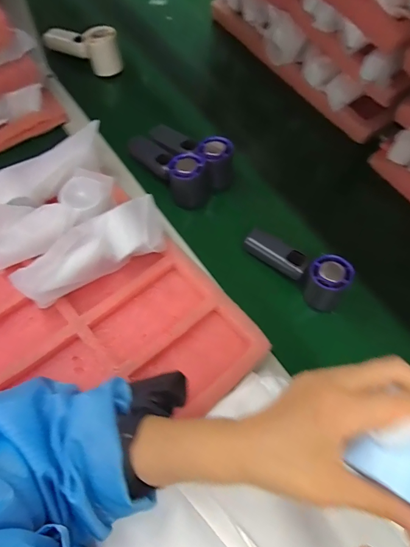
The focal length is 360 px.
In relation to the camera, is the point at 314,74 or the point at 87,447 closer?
the point at 87,447

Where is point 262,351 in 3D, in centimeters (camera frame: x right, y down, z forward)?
(7.0, 10.0, 43.6)

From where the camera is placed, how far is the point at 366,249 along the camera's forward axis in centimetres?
73.1

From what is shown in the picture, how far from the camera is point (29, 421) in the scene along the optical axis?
11.04 inches

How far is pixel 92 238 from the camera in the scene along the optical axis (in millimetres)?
437

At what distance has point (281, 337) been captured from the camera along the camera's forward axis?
1.831ft

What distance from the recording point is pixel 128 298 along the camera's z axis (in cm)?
46.5

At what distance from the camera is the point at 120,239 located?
44.8cm

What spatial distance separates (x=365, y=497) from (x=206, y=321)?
0.272 metres

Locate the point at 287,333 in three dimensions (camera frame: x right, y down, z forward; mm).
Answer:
(129, 98, 556)

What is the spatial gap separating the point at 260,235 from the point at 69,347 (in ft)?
0.983

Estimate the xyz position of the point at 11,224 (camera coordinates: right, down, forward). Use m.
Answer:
(-0.242, -0.057, 0.449)

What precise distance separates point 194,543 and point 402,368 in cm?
27.0

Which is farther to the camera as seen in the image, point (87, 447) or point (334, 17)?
point (334, 17)

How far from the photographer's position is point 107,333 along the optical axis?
1.471ft

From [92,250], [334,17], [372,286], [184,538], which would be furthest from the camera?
[372,286]

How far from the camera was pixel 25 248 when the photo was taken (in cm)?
45.7

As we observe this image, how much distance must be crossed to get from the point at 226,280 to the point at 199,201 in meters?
0.130

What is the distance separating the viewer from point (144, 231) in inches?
17.99

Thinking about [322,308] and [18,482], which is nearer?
[18,482]

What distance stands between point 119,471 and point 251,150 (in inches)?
26.29

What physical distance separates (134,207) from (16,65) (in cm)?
32.8

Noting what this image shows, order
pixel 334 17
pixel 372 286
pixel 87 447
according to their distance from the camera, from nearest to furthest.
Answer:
pixel 87 447 → pixel 334 17 → pixel 372 286
